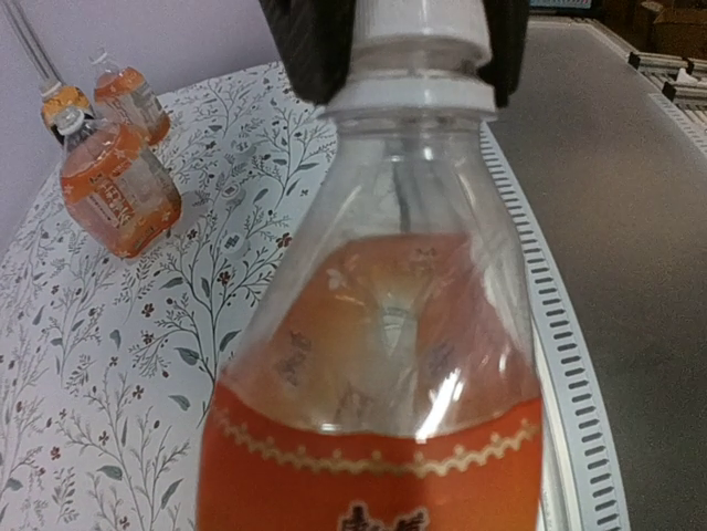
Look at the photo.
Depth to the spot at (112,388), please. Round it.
12 in
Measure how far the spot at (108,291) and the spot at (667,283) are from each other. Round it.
24 in
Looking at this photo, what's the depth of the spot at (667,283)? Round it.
11 in
